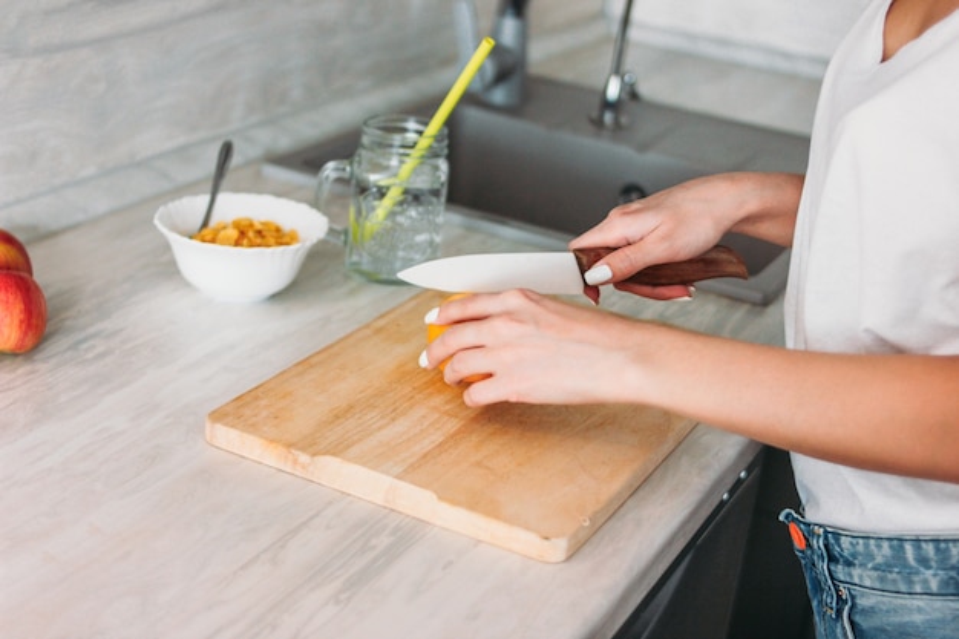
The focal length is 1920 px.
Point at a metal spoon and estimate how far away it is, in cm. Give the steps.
Position in the image: (218, 178)
Edge pixels: (201, 230), (229, 140)
Apparent span = √((229 - 201)² + (230 - 140)²) = 94 px
Real span ≈ 8.1 cm
Distance = focal length · real span / apparent span = 1920 · 8.1 / 94 = 165.4 cm
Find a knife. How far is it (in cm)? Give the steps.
Position in the image: (559, 270)
Edge pixels: (397, 276), (743, 267)
Apparent span = √((743 - 397)² + (276 - 267)²) = 346 px
Real span ≈ 26.8 cm
Distance = focal length · real span / apparent span = 1920 · 26.8 / 346 = 148.7 cm
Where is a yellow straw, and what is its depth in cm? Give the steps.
Position in the image: (434, 129)
Edge pixels: (374, 224), (490, 39)
Apparent span = √((490 - 374)² + (224 - 39)²) = 218 px
Real span ≈ 18.5 cm
Distance = focal length · real span / apparent span = 1920 · 18.5 / 218 = 162.9 cm
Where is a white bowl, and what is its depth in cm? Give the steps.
Position in the image: (238, 259)
Edge pixels: (167, 239), (322, 238)
Apparent span = √((322 - 167)² + (239 - 238)²) = 155 px
Real span ≈ 12.5 cm
Distance = focal length · real span / apparent span = 1920 · 12.5 / 155 = 154.8 cm
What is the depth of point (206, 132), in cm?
181.3
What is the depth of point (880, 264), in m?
1.346
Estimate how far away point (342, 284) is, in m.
1.640
